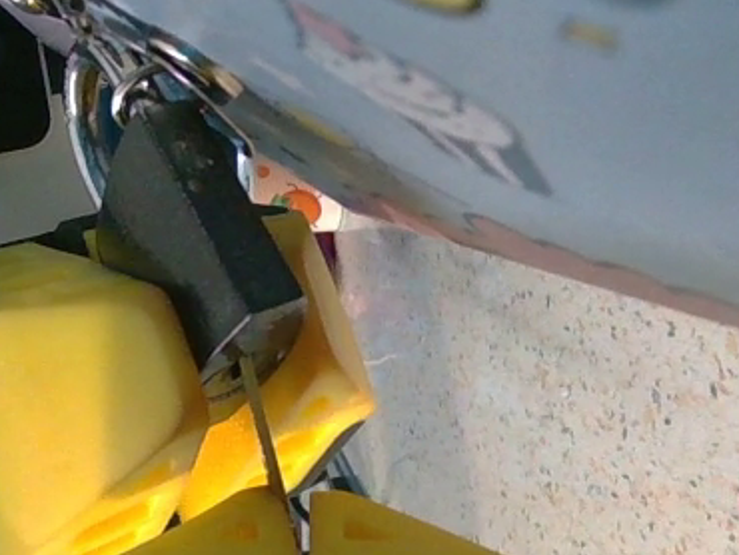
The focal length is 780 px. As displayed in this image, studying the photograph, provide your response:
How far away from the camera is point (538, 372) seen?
24.9 centimetres

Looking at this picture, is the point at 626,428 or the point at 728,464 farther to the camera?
the point at 626,428

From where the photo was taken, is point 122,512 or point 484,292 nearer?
point 122,512

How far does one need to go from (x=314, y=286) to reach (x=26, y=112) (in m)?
0.09

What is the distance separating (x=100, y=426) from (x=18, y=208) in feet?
0.28

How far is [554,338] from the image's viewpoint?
23.7 centimetres

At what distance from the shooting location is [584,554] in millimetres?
228

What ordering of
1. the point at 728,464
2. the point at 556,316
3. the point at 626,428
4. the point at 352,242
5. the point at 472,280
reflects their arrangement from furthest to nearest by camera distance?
the point at 352,242 → the point at 472,280 → the point at 556,316 → the point at 626,428 → the point at 728,464

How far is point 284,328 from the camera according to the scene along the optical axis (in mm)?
86

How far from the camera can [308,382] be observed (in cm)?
9.4

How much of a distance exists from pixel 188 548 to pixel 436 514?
0.987 feet

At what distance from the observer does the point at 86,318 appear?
8.3cm

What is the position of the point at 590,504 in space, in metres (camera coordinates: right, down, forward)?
(0.060, 0.062, 0.223)

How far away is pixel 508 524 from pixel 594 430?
0.260 feet

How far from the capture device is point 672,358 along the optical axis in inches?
7.14

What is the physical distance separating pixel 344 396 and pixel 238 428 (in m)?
0.01

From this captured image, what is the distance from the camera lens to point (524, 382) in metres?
0.26

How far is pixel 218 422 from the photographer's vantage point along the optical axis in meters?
0.09

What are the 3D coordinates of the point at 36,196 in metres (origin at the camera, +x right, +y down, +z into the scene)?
(-0.068, -0.016, 0.153)

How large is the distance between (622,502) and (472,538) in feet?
0.40

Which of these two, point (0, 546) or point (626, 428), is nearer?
point (0, 546)

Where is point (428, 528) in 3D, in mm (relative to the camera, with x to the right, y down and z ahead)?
(6, 26, 82)

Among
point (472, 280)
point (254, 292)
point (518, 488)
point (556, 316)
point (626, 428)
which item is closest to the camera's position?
point (254, 292)
